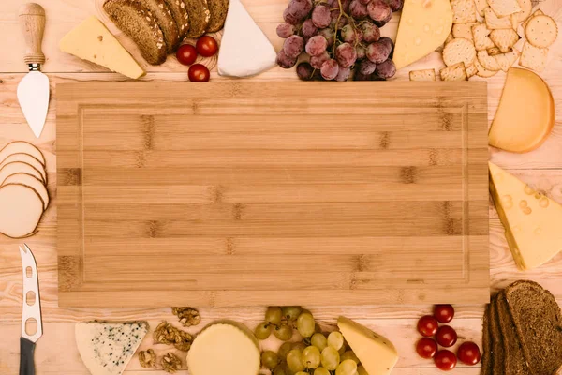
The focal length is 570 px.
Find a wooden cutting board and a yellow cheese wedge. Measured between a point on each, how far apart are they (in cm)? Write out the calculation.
Wooden cutting board: at (271, 193), depth ≈ 67.3 cm
Yellow cheese wedge: at (100, 48), depth ≈ 67.8 cm
Gap in the image plane ≈ 26.8 cm
Depth gap = 67.8 - 67.3 = 0.5 cm
Straight-line distance = √(gap in the image plane² + depth gap²) = √(26.8² + 0.5²) = 26.8 cm
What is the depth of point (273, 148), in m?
0.671
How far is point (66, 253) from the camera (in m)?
0.670
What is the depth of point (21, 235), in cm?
69.1
